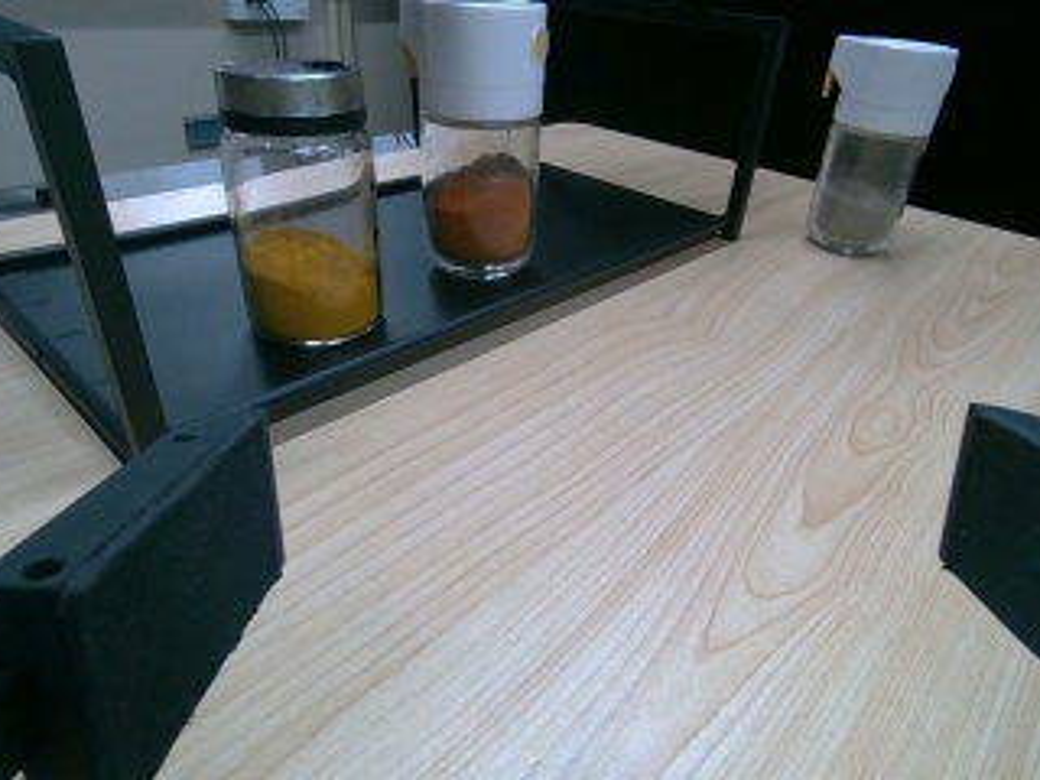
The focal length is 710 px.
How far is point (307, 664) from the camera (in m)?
0.196
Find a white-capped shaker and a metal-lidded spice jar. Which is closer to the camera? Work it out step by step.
White-capped shaker: at (895, 73), depth ≈ 43.3 cm
Metal-lidded spice jar: at (290, 105), depth ≈ 26.8 cm
Comparison: 26.8 < 43.3
Closer: metal-lidded spice jar
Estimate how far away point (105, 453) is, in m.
0.265
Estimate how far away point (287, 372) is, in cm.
30.9
